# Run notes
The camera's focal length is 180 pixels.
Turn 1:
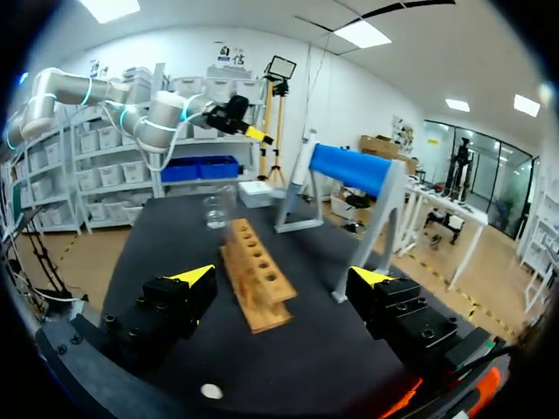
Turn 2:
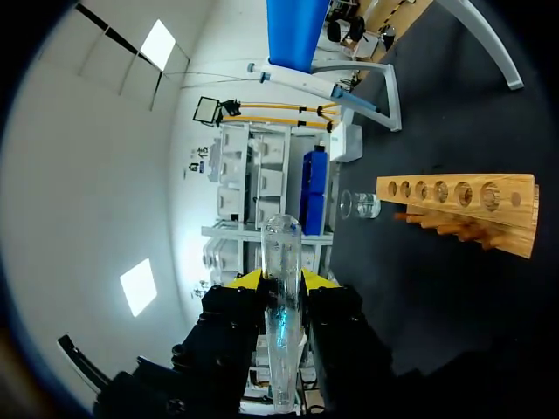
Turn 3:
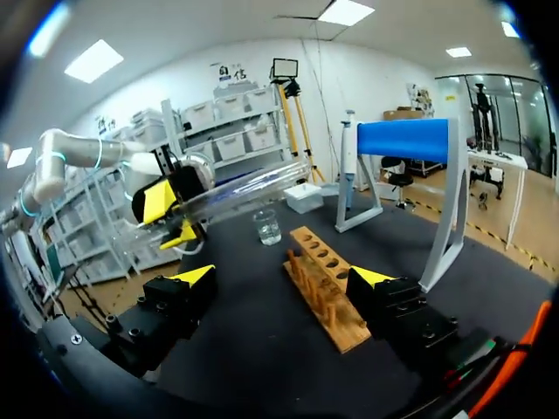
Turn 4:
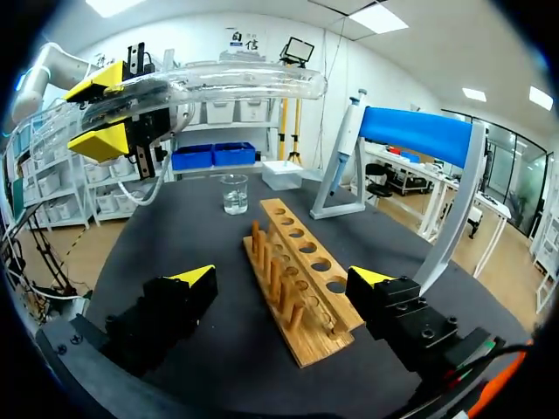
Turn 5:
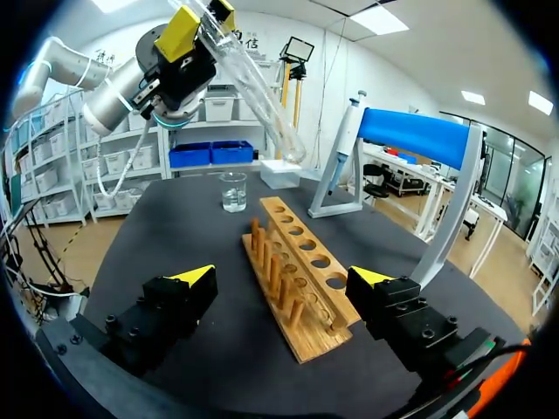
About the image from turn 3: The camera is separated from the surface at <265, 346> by 0.7 feet.
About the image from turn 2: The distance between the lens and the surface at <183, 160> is 7.5 feet.
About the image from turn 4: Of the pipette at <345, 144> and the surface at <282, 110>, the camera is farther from the surface at <282, 110>.
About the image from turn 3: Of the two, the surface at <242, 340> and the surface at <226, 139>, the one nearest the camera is the surface at <242, 340>.
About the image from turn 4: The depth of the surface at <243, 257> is 1.0 feet.
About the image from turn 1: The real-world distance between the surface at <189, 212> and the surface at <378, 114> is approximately 13.1 feet.
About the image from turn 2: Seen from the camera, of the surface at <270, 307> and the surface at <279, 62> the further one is the surface at <279, 62>.
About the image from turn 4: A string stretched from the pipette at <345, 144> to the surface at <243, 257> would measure 0.9 feet.
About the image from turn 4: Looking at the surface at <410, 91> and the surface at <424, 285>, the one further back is the surface at <410, 91>.
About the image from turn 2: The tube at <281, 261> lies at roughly 0.4 feet from the camera.
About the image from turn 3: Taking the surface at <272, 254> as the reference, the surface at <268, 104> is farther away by 4.1 feet.
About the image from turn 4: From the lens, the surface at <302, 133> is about 8.1 feet away.
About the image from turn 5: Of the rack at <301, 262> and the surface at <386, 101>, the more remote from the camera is the surface at <386, 101>.
